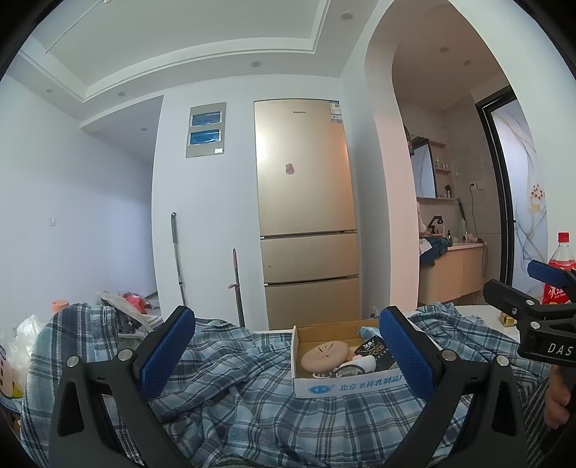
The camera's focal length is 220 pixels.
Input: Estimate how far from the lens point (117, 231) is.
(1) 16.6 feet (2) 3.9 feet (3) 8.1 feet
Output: 3
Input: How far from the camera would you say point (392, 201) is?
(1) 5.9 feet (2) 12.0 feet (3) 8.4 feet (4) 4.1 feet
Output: 4
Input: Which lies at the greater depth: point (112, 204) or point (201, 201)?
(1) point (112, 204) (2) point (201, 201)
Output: 1
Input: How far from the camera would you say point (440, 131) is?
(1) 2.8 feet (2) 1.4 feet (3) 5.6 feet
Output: 3
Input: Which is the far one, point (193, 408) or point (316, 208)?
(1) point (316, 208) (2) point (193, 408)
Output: 1
